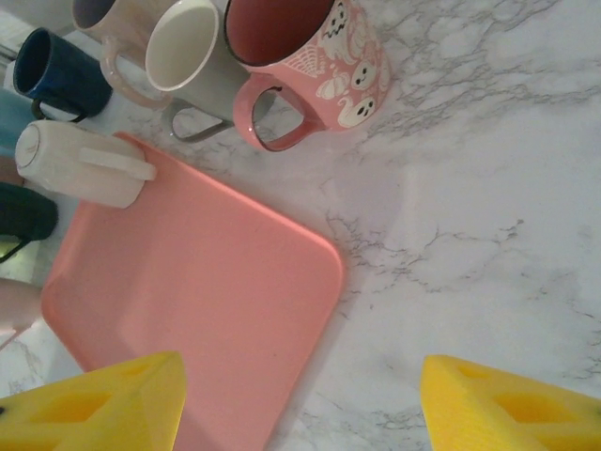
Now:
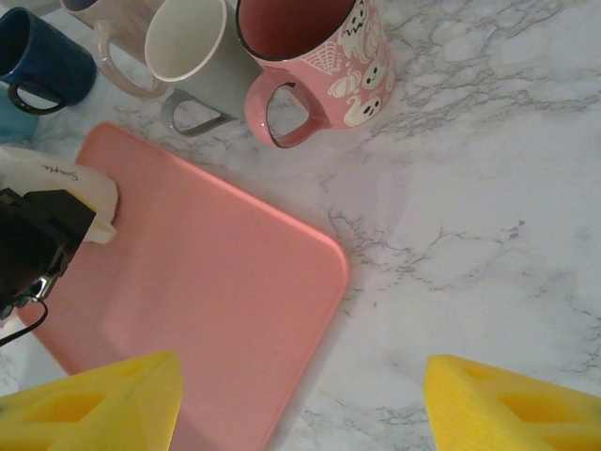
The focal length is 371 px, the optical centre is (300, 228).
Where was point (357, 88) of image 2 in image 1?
[346, 90]
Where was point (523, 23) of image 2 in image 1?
[521, 15]
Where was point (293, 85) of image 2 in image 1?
[279, 89]
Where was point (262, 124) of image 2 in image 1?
[249, 129]
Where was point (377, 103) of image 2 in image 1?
[371, 104]
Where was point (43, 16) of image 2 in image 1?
[65, 36]
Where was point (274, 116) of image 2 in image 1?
[275, 121]
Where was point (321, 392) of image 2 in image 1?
[319, 394]
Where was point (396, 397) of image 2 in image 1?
[392, 401]
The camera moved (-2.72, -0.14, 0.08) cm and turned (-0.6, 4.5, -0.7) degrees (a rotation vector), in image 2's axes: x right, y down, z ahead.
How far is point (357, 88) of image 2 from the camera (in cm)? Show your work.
Match in image 1: (346, 90)
Lens distortion: small
With the camera's turn undone = (346, 90) rotated by (0.6, -4.5, 0.7) degrees = (318, 87)
Disparity in x = 318 - 357 = -39 px
Pixels from centre = 318 - 300 = 18 px
Depth = (focal length * move right - pixels from centre * move ahead) / disparity = (371 * (-2.72) - 18 * 0.08) / (-39) = (-1009.12 - 1.44) / (-39) = -1010.56 / (-39) = 25.9 cm
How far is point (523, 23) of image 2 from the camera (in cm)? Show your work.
Match in image 1: (521, 15)
Lens distortion: small
With the camera's turn undone = (521, 15) rotated by (0.6, -4.5, 0.7) degrees = (487, 21)
Disparity in x = 487 - 523 = -36 px
Pixels from centre = 487 - 300 = 187 px
Depth = (focal length * move right - pixels from centre * move ahead) / disparity = (371 * (-2.72) - 187 * 0.08) / (-36) = (-1009.12 - 14.96) / (-36) = -1024.08 / (-36) = 28.4 cm
